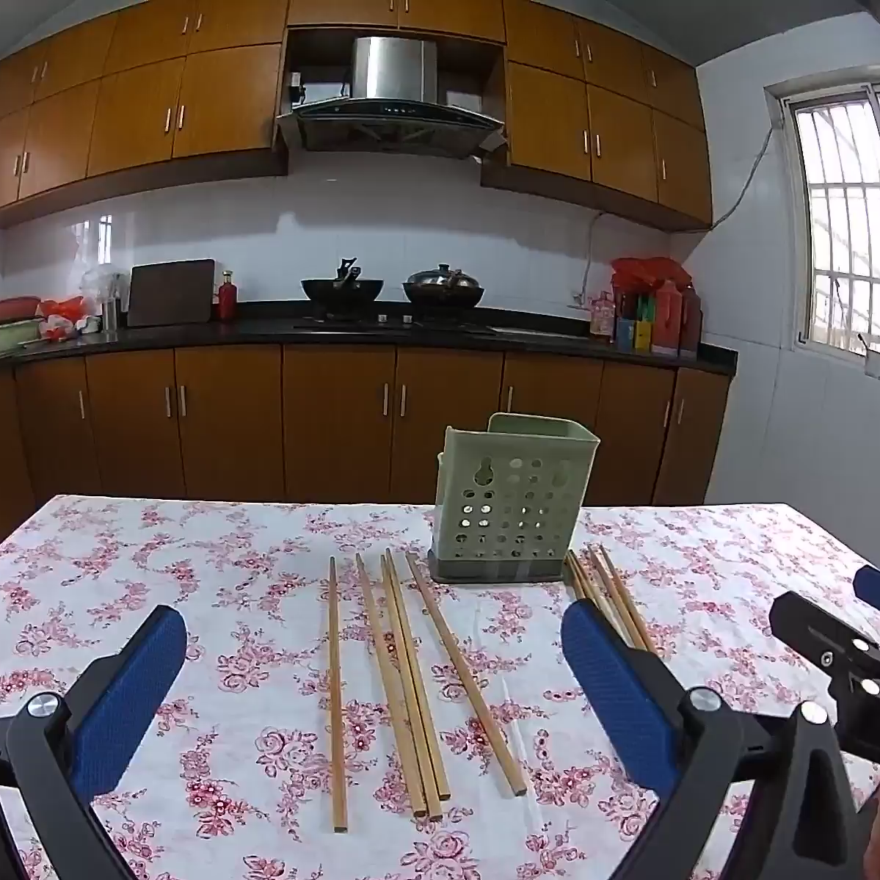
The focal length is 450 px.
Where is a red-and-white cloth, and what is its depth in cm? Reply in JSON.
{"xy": [219, 813], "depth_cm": 18.1}
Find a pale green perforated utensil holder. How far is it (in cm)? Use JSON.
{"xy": [512, 485], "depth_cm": 36.7}
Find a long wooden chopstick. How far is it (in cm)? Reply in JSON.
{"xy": [398, 713], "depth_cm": 26.1}
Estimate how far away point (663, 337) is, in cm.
170.6
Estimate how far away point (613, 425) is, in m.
1.62
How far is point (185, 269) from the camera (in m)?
1.77
